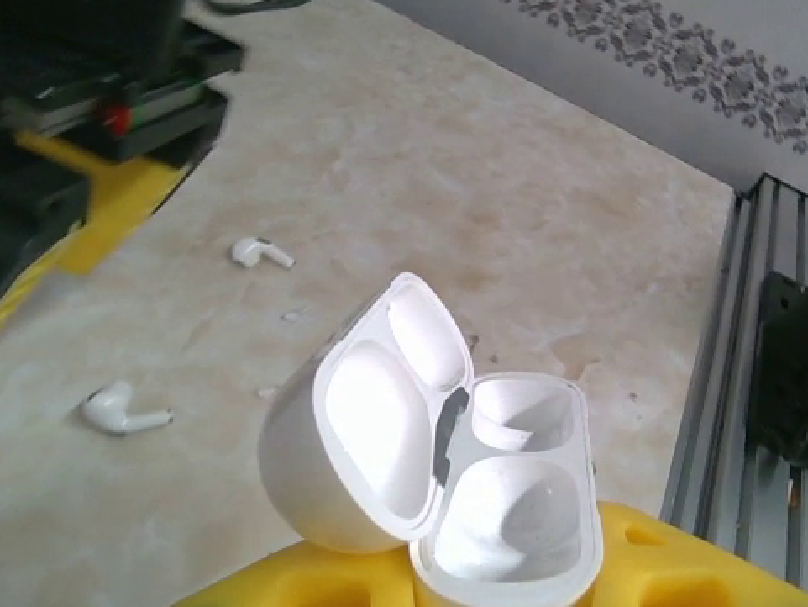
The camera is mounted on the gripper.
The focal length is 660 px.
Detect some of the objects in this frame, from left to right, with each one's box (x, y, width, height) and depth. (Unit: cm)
1. white wireless earbud: [81, 380, 92, 55], 27.0 cm
2. white wireless earbud: [230, 237, 64, 32], 35.5 cm

